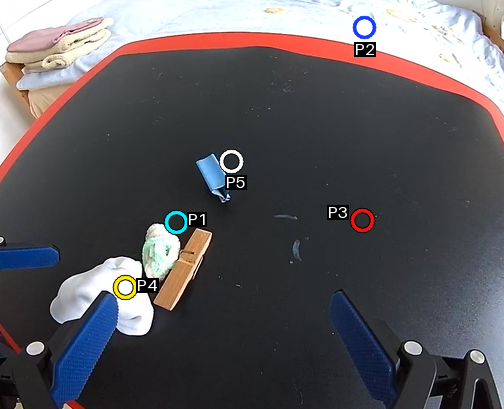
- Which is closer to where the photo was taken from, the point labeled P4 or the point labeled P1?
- The point labeled P4.
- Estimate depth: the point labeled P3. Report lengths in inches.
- 7.0 inches.
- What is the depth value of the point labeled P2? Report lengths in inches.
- 22.0 inches.
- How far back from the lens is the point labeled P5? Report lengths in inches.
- 8.5 inches.
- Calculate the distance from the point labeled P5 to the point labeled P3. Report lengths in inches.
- 4.4 inches.
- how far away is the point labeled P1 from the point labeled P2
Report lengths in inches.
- 28.4 inches.
